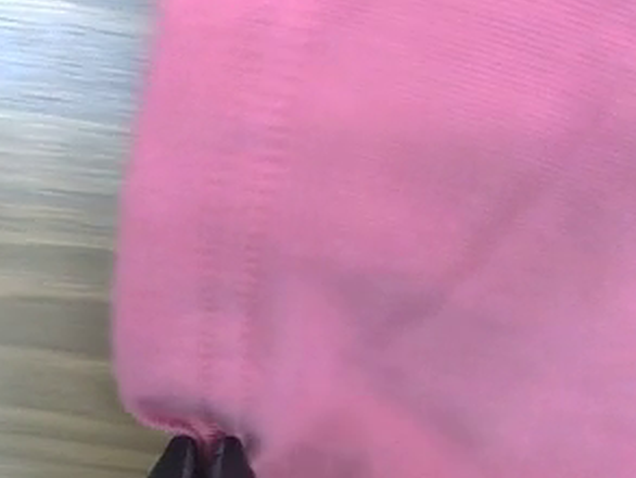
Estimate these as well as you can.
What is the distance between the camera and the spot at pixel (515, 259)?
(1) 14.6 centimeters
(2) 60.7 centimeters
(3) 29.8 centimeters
(1)
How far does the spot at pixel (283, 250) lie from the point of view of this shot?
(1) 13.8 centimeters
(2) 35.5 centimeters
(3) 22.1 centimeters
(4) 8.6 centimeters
(1)
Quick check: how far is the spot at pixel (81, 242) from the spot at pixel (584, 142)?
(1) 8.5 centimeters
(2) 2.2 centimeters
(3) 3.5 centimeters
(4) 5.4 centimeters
(1)
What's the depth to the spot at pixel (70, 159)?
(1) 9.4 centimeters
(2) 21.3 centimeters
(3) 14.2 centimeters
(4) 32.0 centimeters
(3)
